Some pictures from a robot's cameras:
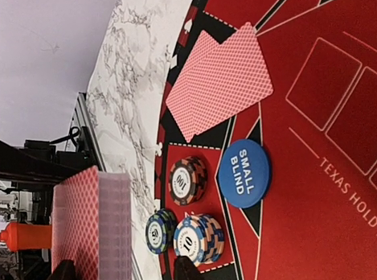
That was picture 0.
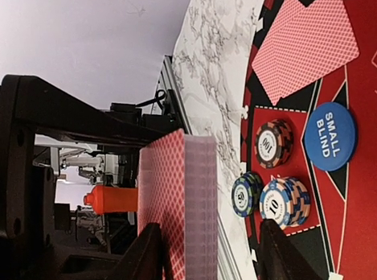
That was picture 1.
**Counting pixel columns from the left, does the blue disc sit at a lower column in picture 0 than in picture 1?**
Yes.

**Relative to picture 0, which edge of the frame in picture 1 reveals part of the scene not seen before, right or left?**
Left.

